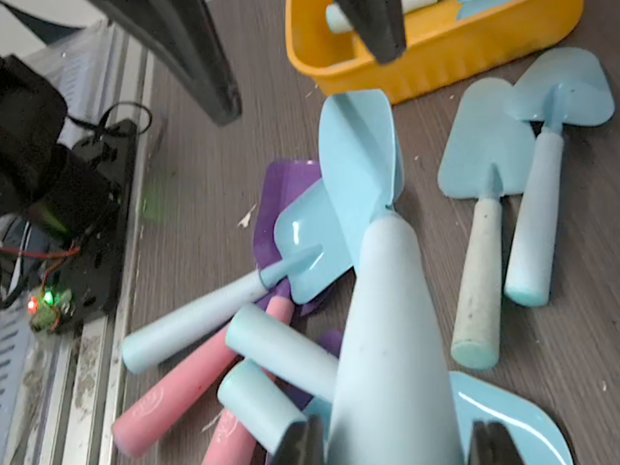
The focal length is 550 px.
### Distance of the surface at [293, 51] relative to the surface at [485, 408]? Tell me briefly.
0.274 metres

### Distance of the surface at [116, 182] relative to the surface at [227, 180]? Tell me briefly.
0.109 metres

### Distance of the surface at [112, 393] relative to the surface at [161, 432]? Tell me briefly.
0.074 metres

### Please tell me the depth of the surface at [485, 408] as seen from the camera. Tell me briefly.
I'd say 0.301 metres.

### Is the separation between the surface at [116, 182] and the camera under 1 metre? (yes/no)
Yes.

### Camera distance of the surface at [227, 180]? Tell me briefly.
I'd estimate 0.491 metres.

